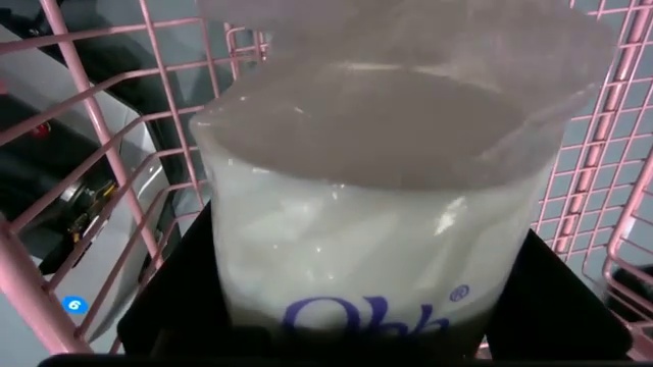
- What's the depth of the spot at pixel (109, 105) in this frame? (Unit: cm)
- 54.8 centimetres
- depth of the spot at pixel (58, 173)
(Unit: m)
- 0.611 metres
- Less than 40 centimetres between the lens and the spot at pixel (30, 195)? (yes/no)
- No
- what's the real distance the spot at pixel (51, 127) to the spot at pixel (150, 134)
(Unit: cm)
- 15.2 centimetres
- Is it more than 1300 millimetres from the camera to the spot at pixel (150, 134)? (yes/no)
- No
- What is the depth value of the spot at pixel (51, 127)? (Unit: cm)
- 55.3 centimetres
